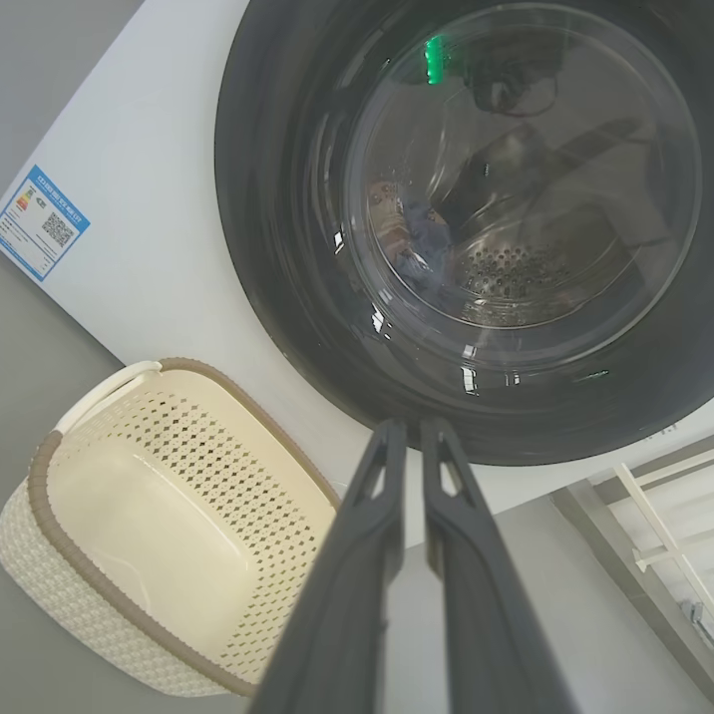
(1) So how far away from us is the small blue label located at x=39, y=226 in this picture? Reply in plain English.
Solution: I'd estimate 46.6 cm.
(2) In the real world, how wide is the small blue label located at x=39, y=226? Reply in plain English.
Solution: Approximately 7.1 cm.
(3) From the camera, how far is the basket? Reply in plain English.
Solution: Somewhere near 53.8 cm.
